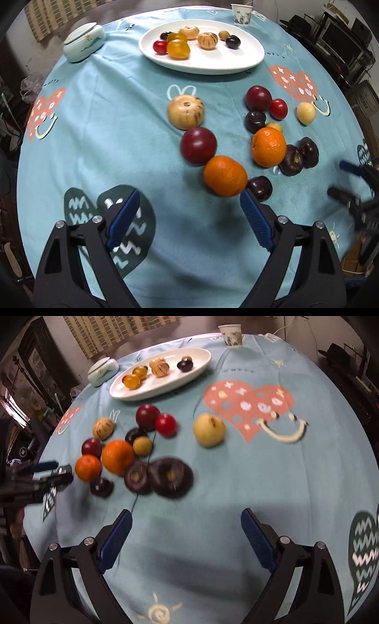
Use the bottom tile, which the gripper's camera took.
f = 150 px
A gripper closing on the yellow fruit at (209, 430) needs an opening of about 4 cm.
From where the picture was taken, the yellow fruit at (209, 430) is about 15 cm away.
